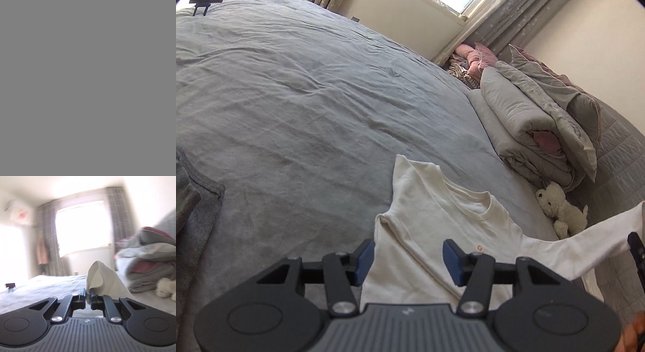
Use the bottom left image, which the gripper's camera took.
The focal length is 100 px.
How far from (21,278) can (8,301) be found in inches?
65.78

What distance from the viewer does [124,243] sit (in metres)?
1.042

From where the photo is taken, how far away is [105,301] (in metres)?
0.082

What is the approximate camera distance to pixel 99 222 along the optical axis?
105.08 inches

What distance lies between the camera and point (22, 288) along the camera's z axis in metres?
1.074

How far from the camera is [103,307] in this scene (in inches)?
3.47

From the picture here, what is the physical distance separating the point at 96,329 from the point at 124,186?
312.8 centimetres

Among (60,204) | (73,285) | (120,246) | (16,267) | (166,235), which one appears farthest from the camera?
(60,204)

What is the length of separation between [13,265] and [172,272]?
2.697 m

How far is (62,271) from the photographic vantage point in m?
2.678

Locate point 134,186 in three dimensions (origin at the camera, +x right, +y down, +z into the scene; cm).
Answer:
(97.8, -161.6, 144.8)

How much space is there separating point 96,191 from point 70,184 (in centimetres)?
82.5

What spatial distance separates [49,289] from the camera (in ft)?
3.273

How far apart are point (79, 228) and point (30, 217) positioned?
1531 mm

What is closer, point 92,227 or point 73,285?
point 73,285

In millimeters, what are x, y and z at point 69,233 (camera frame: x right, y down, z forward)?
(-531, -886, 2782)

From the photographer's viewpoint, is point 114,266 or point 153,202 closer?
point 153,202

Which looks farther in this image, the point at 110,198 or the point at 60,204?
the point at 60,204

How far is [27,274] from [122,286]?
264.2 cm

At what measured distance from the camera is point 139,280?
0.648 metres

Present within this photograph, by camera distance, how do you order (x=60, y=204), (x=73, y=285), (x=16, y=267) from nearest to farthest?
1. (x=73, y=285)
2. (x=16, y=267)
3. (x=60, y=204)

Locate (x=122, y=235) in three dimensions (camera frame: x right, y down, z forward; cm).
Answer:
(86.1, -70.7, 234.7)

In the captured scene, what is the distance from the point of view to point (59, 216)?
8.994 ft
